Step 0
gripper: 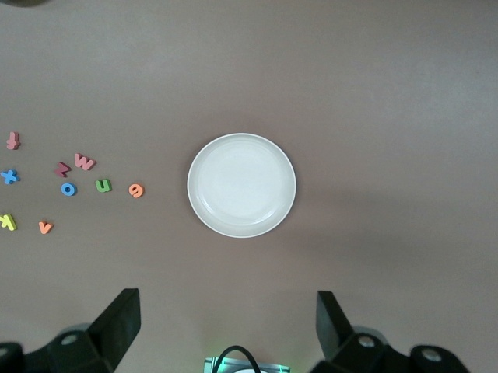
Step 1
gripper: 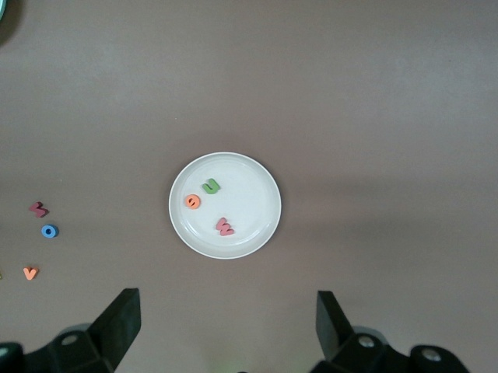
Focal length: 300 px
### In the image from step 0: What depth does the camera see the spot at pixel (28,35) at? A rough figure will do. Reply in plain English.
51 cm.

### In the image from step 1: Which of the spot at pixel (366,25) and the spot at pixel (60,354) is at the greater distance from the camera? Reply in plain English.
The spot at pixel (366,25) sits farther back.

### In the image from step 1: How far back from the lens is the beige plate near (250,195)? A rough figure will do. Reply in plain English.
Close to 55 cm.

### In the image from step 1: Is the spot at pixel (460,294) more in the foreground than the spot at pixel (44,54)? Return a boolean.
False

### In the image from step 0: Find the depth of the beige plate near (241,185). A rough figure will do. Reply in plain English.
About 57 cm.

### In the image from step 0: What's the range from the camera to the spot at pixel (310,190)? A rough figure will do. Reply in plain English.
About 58 cm from the camera.

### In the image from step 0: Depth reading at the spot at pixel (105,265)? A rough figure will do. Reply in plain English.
Roughly 62 cm from the viewpoint.

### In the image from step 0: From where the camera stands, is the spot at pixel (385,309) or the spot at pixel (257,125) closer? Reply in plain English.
Pretty sure it's the spot at pixel (257,125).

